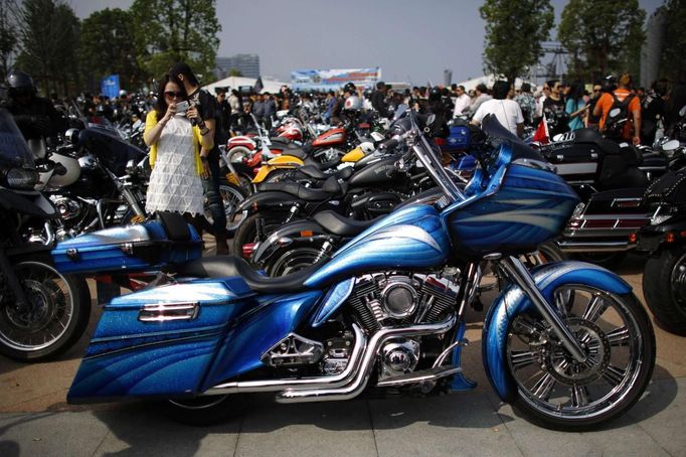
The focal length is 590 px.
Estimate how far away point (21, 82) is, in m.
6.570
